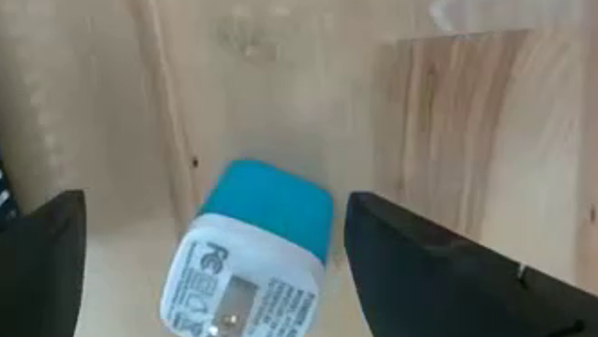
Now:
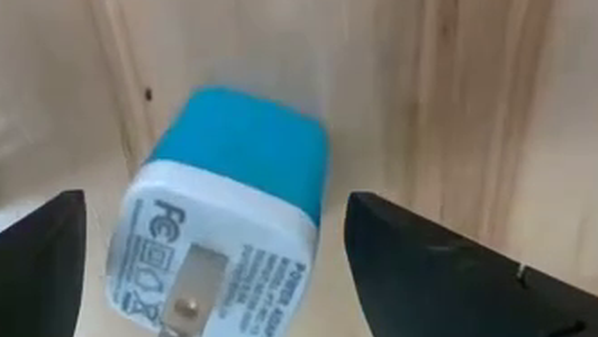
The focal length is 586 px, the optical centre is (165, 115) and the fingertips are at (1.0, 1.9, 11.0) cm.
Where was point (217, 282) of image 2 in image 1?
[249, 305]
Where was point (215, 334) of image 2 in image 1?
out of view
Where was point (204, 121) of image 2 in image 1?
[240, 184]
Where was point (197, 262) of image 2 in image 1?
[235, 289]
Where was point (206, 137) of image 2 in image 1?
[242, 197]
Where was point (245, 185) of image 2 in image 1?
[272, 233]
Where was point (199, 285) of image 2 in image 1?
[235, 307]
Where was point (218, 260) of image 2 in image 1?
[251, 288]
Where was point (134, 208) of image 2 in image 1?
[190, 247]
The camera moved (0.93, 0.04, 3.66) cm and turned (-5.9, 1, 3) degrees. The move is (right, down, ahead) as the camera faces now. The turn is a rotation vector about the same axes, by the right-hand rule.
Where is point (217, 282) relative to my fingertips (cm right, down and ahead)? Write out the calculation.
Match in image 1: (249, 305)
Lens distortion: small
Corrected for the turn = (249, 305) rotated by (5.9, -1, -3) degrees = (244, 236)
Disparity in y = 236 − 282 = -46 px
Pixels from centre = 236 − 115 = 121 px
Depth = (focal length × move down − pixels from centre × move ahead) ÷ disparity = (586 × 0.04 − 121 × 3.66) ÷ (-46) = (23.44 − 442.86) ÷ (-46) = -419.42 ÷ (-46) = 9.1 cm
Right of the camera = (x − centre x) × depth ÷ focal length = (217 − 165) × 9.1 ÷ 586 = 0.8 cm
Down from the camera = (y − centre y) × depth ÷ focal length = (282 − 115) × 9.1 ÷ 586 = 2.6 cm
Offset = (right, down, depth) − fingertips = (0.8, 2.6, 9.1) − (1.0, 1.9, 11.0) = (-0.2, 0.7, -1.9) cm
Is that point where the fingertips would close? yes
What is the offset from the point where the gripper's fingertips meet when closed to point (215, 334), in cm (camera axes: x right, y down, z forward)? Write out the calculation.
Match in image 1: out of view, so can't triangulate
Depth by eye ≈ 9.7 cm
Right of the camera = (x − centre x) × depth ÷ focal length = (215 − 165) × 9.7 ÷ 586 = 0.8 cm
Down from the camera = (y − centre y) × depth ÷ focal length = (334 − 115) × 9.7 ÷ 586 = 3.6 cm
Offset = (right, down, depth) − fingertips = (0.8, 3.6, 9.7) − (1.0, 1.9, 11.0) = (-0.2, 1.7, -1.3) cm
Is that point where the fingertips would close? maybe
